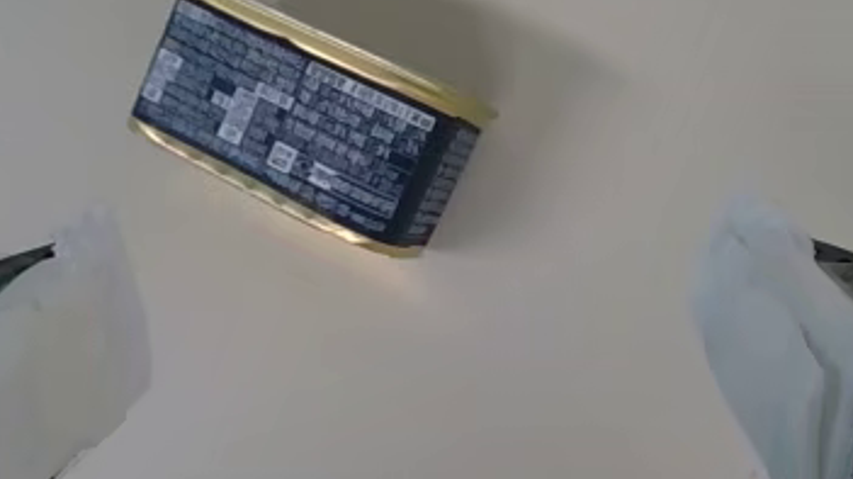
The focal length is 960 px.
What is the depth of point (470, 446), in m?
0.304
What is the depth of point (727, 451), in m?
0.283
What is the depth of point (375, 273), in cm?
31.4
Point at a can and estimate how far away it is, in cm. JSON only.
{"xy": [307, 122], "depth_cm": 26.3}
